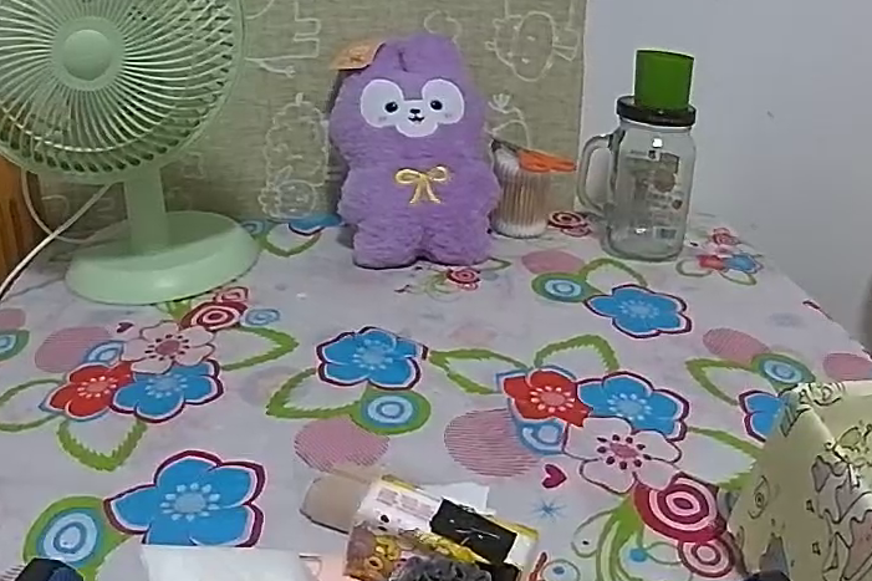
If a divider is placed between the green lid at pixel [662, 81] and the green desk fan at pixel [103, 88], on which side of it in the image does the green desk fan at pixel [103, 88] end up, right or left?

left

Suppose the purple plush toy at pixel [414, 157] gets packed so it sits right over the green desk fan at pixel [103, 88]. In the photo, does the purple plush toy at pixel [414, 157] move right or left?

left

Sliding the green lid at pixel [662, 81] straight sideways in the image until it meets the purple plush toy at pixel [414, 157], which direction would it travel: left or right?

left

